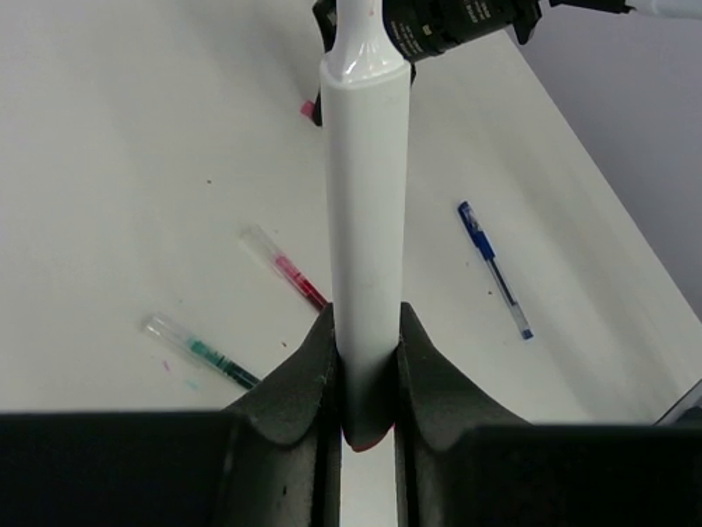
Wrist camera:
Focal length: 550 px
<question>What's the camera-distance offset of point (91, 28) beyond point (46, 265)? Tell me briefly.</question>
<answer>The camera's distance to point (91, 28) is greater than its distance to point (46, 265) by 0.096 meters.</answer>
<question>what's the real distance point (587, 100) to point (46, 265)
Tell me briefly.</question>
<answer>The real-world distance between point (587, 100) and point (46, 265) is approximately 0.760 meters.</answer>
<question>Straight-line distance, point (91, 28) to point (164, 522)? Tell me briefly.</question>
<answer>Measured point to point, point (91, 28) and point (164, 522) are 0.486 meters apart.</answer>
<question>Depth estimate for point (587, 100), please. Tell me briefly.</question>
<answer>In camera coordinates, point (587, 100) has a depth of 0.807 meters.</answer>
